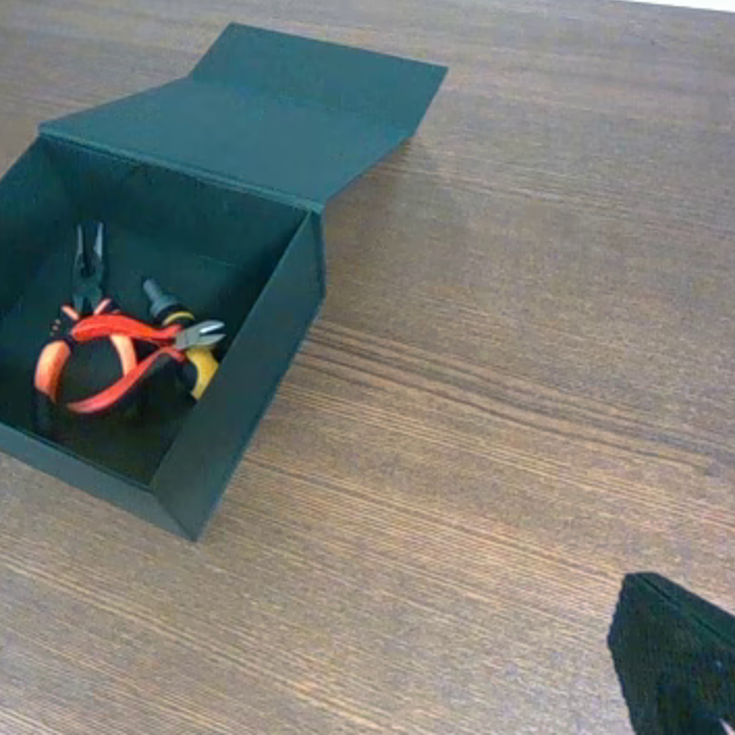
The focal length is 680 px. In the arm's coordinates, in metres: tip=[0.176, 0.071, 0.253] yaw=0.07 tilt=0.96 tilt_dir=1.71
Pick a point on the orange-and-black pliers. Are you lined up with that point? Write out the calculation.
Orange-and-black pliers: at (92, 306)
Going straight down, the gripper lands at: (337, 711)
Gap right in the picture ≈ -0.155 m
Gap up in the picture ≈ 0.237 m
Picture right, in the arm's axes = (cos(yaw), sin(yaw)) = (cos(0.07), sin(0.07)) = (0.998, 0.070)
Picture up, in the arm's axes = (-sin(yaw), cos(yaw)) = (-0.070, 0.998)
Move = gap right × picture right + gap up × picture up = -0.155 × (0.998, 0.070) + 0.237 × (-0.070, 0.998) = (-0.171, 0.226) m
Goal = tip + move = (0.176, 0.071) + (-0.171, 0.226) = (0.005, 0.297) m
Length of the move = √((-0.171)² + 0.226²) = 0.283 m
Lined up (within 0.02 m)? 0.283 ≥ 0.02, so no
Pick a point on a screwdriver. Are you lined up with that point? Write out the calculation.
Screwdriver: at (171, 312)
Going straight down, the gripper lands at: (337, 711)
Gap right in the picture ≈ -0.098 m
Gap up in the picture ≈ 0.221 m
Picture right, in the arm's axes = (cos(yaw), sin(yaw)) = (cos(0.07), sin(0.07)) = (0.998, 0.070)
Picture up, in the arm's axes = (-sin(yaw), cos(yaw)) = (-0.070, 0.998)
Move = gap right × picture right + gap up × picture up = -0.098 × (0.998, 0.070) + 0.221 × (-0.070, 0.998) = (-0.113, 0.214) m
Goal = tip + move = (0.176, 0.071) + (-0.113, 0.214) = (0.063, 0.285) m
Length of the move = √((-0.113)² + 0.214²) = 0.242 m
Lined up (within 0.02 m)? 0.242 ≥ 0.02, so no
